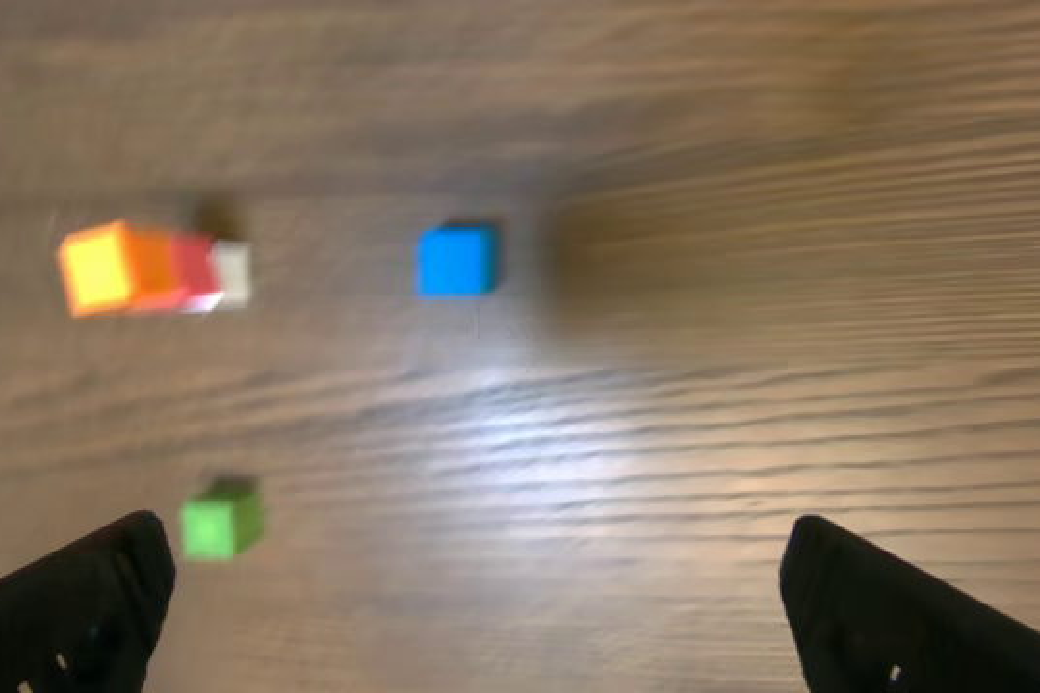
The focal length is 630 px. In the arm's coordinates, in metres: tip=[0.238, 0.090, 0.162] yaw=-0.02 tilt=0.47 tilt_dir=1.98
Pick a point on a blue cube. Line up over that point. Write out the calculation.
Blue cube: at (455, 260)
Where the gripper would land: (566, 396)
Error right in the picture ≈ -0.044 m
Error up in the picture ≈ 0.055 m
Picture right, in the arm's axes = (cos(yaw), sin(yaw)) = (cos(-0.02), sin(-0.02)) = (1.000, -0.020)
Picture up, in the arm's axes = (-sin(yaw), cos(yaw)) = (0.020, 1.000)
Move = error right · picture right + error up · picture up = -0.044 · (1.000, -0.020) + 0.055 · (0.020, 1.000) = (-0.043, 0.056) m
Goal = tip + move = (0.238, 0.090) + (-0.043, 0.056) = (0.195, 0.146) m
Length of the move = √((-0.043)² + 0.056²) = 0.071 m
Lined up before moving (within 0.02 m)? 0.071 ≥ 0.02, so no
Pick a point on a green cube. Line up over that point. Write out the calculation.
Green cube: at (220, 520)
Where the gripper would land: (566, 396)
Error right in the picture ≈ -0.153 m
Error up in the picture ≈ -0.063 m
Picture right, in the arm's axes = (cos(yaw), sin(yaw)) = (cos(-0.02), sin(-0.02)) = (1.000, -0.020)
Picture up, in the arm's axes = (-sin(yaw), cos(yaw)) = (0.020, 1.000)
Move = error right · picture right + error up · picture up = -0.153 · (1.000, -0.020) + (-0.063) · (0.020, 1.000) = (-0.154, -0.060) m
Goal = tip + move = (0.238, 0.090) + (-0.154, -0.060) = (0.084, 0.030) m
Length of the move = √((-0.154)² + (-0.060)²) = 0.165 m
Lined up before moving (within 0.02 m)? 0.165 ≥ 0.02, so no
